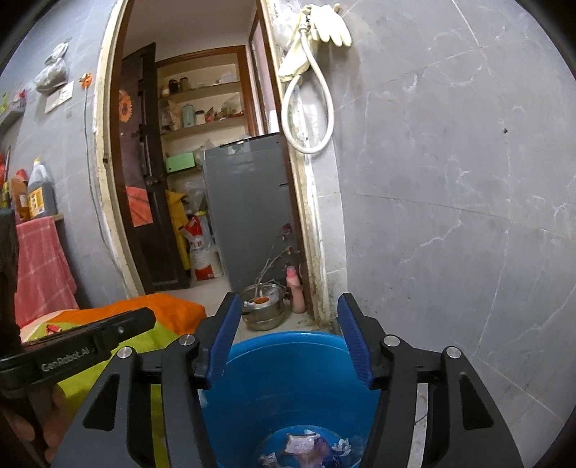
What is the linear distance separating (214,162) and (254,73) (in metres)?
1.225

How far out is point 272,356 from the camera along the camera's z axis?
12.85 inches

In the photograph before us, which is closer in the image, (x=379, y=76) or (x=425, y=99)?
(x=425, y=99)

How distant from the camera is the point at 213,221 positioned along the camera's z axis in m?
1.043

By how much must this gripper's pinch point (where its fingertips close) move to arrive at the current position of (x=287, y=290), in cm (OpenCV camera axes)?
(0.6, 20.3, 90.5)

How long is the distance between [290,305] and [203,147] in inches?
58.76

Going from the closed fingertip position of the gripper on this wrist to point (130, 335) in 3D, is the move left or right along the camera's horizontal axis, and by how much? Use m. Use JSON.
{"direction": "left", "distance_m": 0.110}

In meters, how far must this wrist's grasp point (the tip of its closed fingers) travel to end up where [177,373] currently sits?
0.081

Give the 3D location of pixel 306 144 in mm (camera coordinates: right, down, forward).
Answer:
(70, -328, 713)

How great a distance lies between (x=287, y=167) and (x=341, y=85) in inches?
14.83

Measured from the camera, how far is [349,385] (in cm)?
27.8

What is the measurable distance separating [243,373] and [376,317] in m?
0.557

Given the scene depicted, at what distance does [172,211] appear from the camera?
144.7 cm

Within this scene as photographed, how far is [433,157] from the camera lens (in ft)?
1.143

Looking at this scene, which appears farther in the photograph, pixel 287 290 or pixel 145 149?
pixel 145 149

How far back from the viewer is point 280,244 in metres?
1.134

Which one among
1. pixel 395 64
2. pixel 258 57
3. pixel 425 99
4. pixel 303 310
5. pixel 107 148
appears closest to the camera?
pixel 425 99

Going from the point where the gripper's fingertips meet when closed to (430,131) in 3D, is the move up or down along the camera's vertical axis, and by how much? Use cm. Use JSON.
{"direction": "up", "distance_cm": 25.3}

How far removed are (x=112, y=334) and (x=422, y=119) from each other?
551mm

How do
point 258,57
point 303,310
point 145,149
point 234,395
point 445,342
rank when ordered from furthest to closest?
point 258,57
point 145,149
point 303,310
point 445,342
point 234,395

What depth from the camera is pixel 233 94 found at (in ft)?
5.659

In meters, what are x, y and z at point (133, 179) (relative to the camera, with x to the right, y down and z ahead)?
(-1.049, -0.419, 1.213)

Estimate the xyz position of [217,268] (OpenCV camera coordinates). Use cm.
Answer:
(-51.4, 21.1, 161.5)

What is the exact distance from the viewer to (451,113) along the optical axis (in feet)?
0.872

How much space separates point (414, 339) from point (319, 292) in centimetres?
43.5

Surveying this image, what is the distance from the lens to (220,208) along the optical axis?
1.037 m

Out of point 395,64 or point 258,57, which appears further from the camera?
point 258,57
